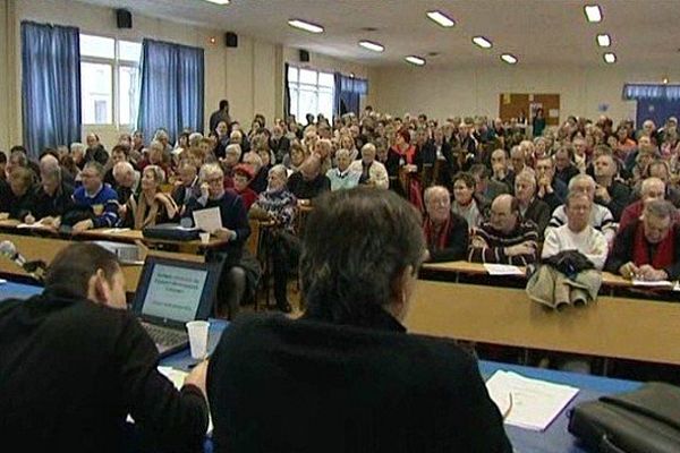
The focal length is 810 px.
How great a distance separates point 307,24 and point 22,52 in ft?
15.5

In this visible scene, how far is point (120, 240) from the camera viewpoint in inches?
209

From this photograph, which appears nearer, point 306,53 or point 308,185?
point 308,185

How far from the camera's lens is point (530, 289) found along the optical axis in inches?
153

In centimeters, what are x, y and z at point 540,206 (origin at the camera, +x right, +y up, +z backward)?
(134, 13, -541)

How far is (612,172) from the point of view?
6621mm

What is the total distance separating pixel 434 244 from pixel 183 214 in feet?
6.21

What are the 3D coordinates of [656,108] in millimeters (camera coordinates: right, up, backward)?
(8128, 3039, -20734)

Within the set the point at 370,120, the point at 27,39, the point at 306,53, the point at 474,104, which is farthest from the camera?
the point at 474,104

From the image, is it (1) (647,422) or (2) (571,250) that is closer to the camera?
(1) (647,422)

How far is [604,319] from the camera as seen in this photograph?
3.79 metres

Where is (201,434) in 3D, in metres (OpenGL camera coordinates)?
(-0.30, -0.44, -1.72)

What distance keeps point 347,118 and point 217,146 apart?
3.76 m

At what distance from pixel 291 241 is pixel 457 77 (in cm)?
1701

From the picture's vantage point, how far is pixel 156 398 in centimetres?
165

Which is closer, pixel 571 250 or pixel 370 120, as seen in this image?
pixel 571 250

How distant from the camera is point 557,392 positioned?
208cm

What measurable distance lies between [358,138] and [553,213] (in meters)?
6.82

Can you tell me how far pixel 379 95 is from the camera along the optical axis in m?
23.3

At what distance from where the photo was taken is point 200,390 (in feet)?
5.87

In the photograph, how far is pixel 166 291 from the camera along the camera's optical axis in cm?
256

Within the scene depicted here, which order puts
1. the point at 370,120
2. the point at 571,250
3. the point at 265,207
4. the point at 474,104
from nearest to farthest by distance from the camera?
1. the point at 571,250
2. the point at 265,207
3. the point at 370,120
4. the point at 474,104

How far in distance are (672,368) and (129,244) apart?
326cm
